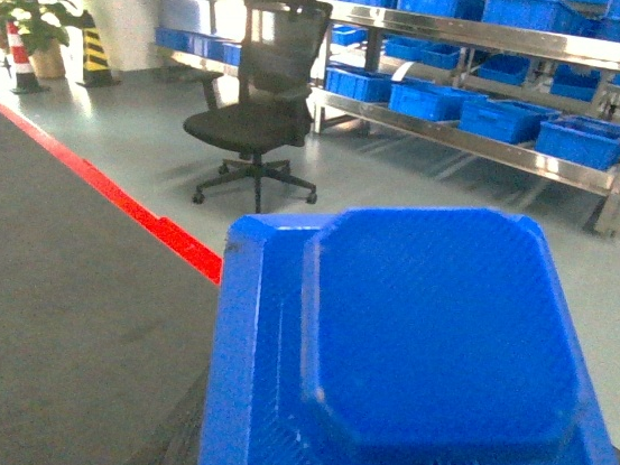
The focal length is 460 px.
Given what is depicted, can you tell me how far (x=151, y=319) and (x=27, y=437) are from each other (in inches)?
5.90

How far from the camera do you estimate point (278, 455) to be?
67 mm

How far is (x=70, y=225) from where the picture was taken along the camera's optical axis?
636 millimetres

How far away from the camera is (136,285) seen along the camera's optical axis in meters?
0.528

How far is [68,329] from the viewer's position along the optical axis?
459 mm

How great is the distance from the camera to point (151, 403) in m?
0.388

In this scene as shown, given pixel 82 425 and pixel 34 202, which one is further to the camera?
pixel 34 202

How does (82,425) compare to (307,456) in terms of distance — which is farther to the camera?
(82,425)

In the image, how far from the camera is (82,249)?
0.587 m

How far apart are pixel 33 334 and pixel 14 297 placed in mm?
73

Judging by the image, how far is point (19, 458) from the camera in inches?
13.37

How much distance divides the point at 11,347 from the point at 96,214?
10.70 inches

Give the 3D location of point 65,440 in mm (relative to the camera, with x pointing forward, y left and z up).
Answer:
(354, 190, -163)

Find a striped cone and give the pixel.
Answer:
[20, 56]

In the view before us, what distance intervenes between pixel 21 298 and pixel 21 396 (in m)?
0.146

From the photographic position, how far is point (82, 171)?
2.602 feet

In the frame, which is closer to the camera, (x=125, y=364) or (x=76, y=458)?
(x=76, y=458)

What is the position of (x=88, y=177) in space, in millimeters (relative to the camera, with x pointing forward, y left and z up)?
(777, 373, 92)
